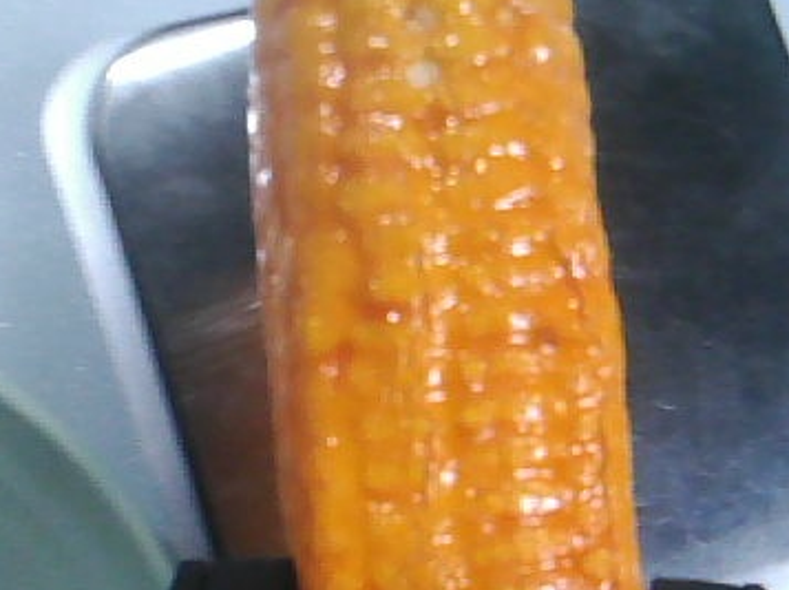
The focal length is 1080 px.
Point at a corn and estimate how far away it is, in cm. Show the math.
Pixel: (445, 350)
Endpoints: (279, 463), (629, 431)
Span in pixels = √((629 - 279)² + (463 - 431)²) = 351 px
Physical span ≈ 3.4 cm
Distance = focal length · physical span / span in pixels = 1080 · 3.4 / 351 = 10.5 cm
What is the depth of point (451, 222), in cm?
10.3
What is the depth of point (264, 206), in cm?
11.0
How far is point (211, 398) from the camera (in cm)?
17.9
